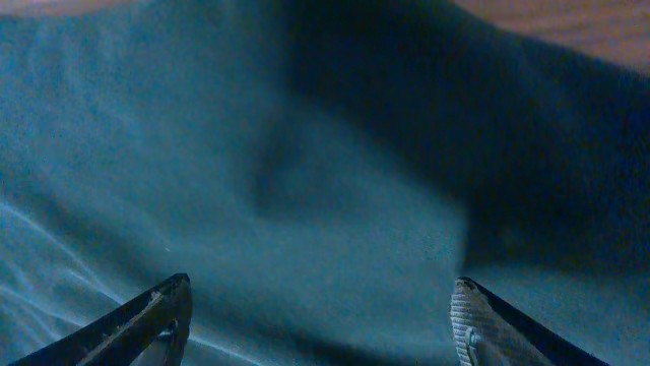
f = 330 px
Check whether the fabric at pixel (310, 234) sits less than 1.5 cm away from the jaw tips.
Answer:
no
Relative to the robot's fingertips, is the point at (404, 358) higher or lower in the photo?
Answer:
lower
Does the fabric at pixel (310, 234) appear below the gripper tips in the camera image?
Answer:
no
